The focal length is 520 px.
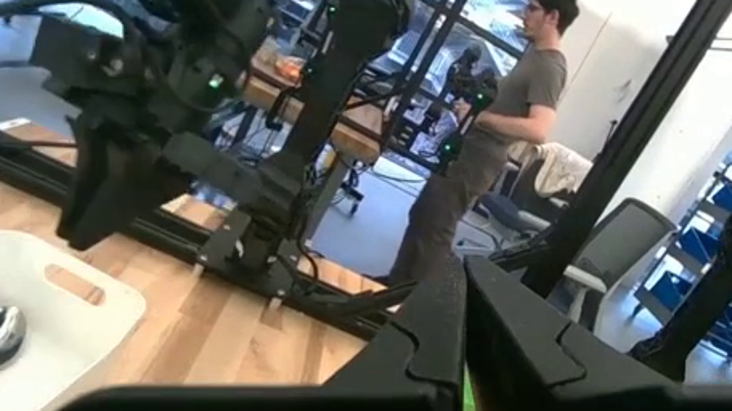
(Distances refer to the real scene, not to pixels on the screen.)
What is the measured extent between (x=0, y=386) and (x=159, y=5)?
12.62 inches

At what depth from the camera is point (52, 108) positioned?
3.086 metres

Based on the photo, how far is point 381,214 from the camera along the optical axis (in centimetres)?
388.7

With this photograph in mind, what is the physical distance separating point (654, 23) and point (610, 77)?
56.1cm

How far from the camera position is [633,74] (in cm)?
427.2

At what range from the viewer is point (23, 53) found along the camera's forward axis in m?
3.596

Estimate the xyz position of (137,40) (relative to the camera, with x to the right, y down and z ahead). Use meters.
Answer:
(-0.132, -0.096, 0.314)

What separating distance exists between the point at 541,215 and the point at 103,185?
3.595 meters

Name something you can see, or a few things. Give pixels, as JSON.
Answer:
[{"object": "person", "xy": [490, 137]}]

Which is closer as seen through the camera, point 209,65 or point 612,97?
point 209,65

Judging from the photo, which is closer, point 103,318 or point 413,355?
point 413,355

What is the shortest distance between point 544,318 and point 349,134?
76.13 inches

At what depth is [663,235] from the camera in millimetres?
2220

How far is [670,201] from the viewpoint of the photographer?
389.6 centimetres

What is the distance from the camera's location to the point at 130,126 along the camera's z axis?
13.47 inches

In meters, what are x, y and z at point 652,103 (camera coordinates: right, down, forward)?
(0.362, -0.128, 0.616)

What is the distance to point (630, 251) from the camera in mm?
2291

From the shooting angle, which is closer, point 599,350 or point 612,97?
point 599,350
